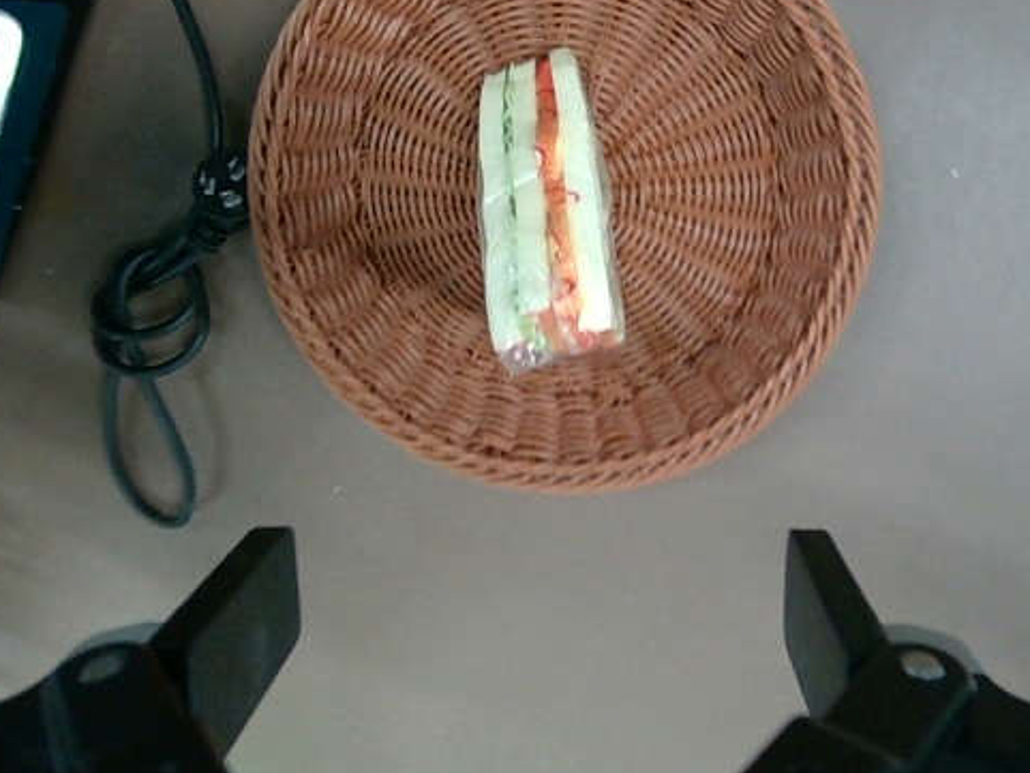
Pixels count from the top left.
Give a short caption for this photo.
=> Sandwich in a wicker basket
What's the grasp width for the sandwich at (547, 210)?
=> It's about 5.5cm across.
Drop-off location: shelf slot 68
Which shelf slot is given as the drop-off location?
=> The drop-off location is shelf slot 68.
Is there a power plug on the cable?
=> Yes, the cable has a plug with metal prongs.
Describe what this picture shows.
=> A wrapped sandwich lies in a round brown wicker basket on a grey surface, with a coiled dark cable to the left and two black gripper fingers at the bottom.
